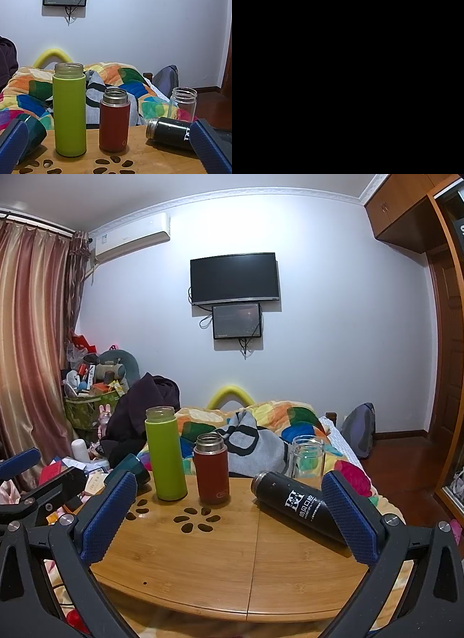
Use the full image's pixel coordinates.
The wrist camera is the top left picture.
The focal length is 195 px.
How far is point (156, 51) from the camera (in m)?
2.114
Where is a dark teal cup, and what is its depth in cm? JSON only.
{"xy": [33, 136], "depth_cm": 32.8}
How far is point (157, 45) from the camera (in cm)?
209.9
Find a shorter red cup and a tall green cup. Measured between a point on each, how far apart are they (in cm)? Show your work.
Shorter red cup: pixel (114, 121), depth ~ 36.4 cm
Tall green cup: pixel (70, 111), depth ~ 33.9 cm
Difference across the image ~ 8.4 cm
Depth difference = 36.4 - 33.9 = 2.5 cm
Total distance = sqrt(difference across the image**2 + depth difference**2) = sqrt(8.4**2 + 2.5**2) = 8.8 cm
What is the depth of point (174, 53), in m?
2.180
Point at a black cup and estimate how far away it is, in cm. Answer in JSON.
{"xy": [172, 134], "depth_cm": 37.6}
